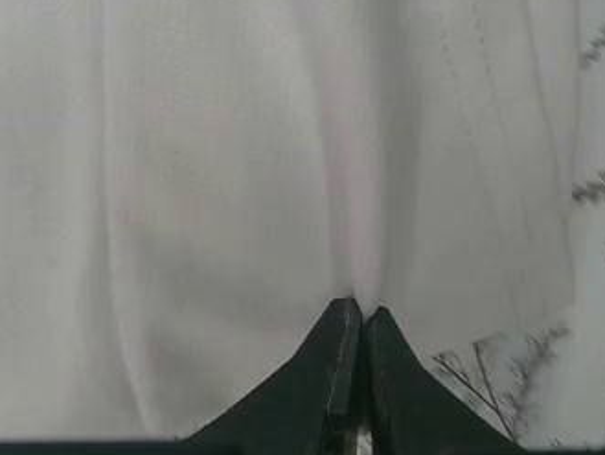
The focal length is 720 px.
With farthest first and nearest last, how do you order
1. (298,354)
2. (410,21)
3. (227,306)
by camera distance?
1. (227,306)
2. (410,21)
3. (298,354)

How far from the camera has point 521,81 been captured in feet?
0.473

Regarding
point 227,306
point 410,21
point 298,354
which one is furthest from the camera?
point 227,306

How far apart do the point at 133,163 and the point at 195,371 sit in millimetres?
50

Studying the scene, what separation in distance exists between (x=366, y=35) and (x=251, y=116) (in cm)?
2.8

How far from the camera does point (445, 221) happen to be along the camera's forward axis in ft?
0.510

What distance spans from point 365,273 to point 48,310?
0.069m

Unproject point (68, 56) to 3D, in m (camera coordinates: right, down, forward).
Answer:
(-0.044, -0.033, 0.142)

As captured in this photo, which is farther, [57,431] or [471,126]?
[57,431]

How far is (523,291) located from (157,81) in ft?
0.302

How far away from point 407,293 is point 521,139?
42 mm

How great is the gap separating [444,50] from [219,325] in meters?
0.076

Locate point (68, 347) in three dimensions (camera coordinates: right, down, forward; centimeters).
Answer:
(-5.2, 2.7, 16.5)

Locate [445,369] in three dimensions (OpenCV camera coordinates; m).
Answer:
(0.034, 0.034, 0.170)

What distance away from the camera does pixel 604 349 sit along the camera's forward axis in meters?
0.170

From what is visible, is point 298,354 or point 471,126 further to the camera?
point 471,126

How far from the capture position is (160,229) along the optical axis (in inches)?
6.07

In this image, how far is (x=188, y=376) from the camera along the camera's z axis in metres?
0.167

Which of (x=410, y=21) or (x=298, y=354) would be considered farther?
(x=410, y=21)

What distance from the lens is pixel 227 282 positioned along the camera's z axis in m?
0.158

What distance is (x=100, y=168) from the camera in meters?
0.150

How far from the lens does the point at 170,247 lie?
155 mm

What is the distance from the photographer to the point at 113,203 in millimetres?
152
